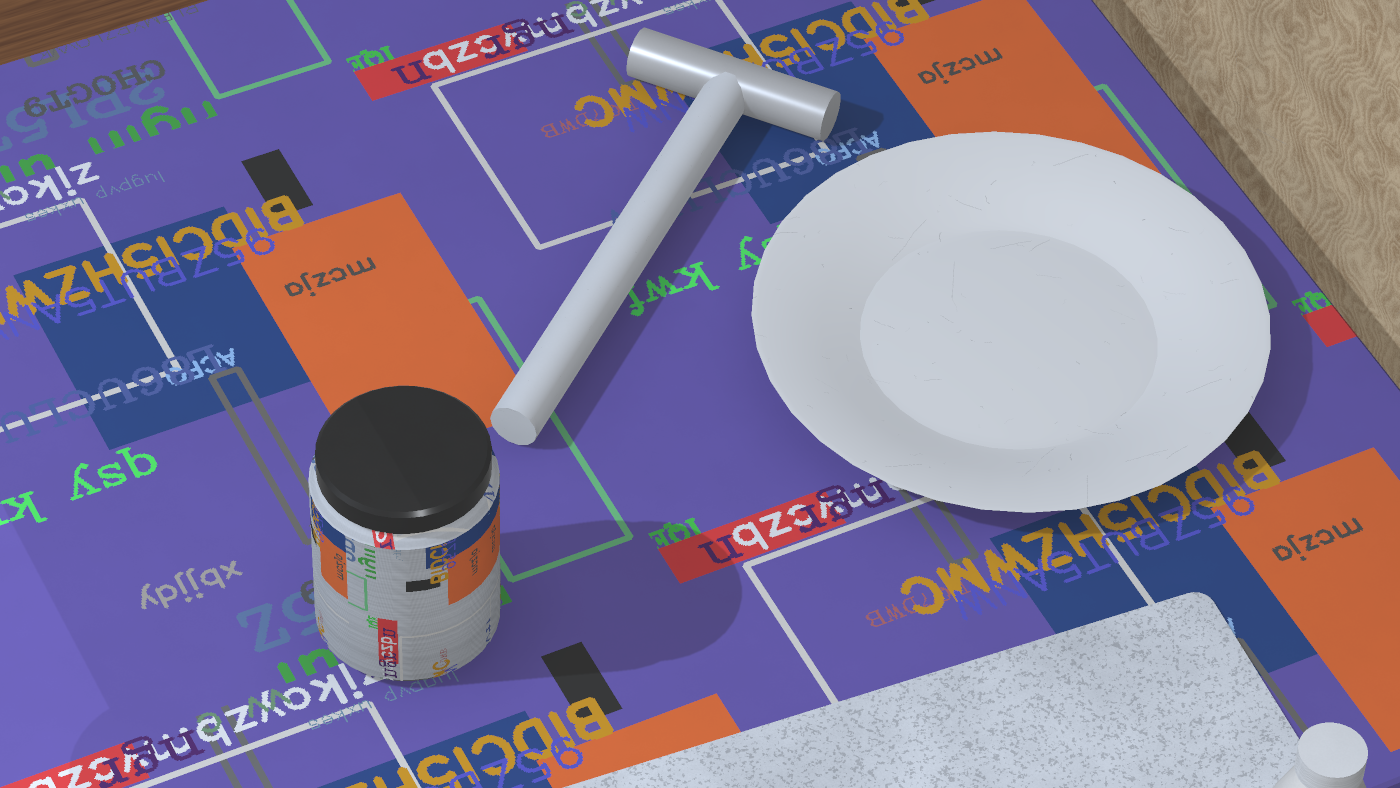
Tell me the distance between the hammer at (655,204) and the jar at (405,533).
0.32 metres
Find the distance between the spot at (1094,363) and the plate at (1011,322).
0.05 metres
What's the distance from my viewpoint to the hammer at (655,204)?
2.45 metres
5 metres — is the plate at (1011,322) closer than that to the camera? True or false?
true
What's the 3D distance the spot at (590,278) to the spot at (444,590)?
0.25 metres
I want to know how far the jar at (405,533) is from the camera.
2.19 metres
In this picture, how far from the camera is the spot at (69,478)?
2.35 metres
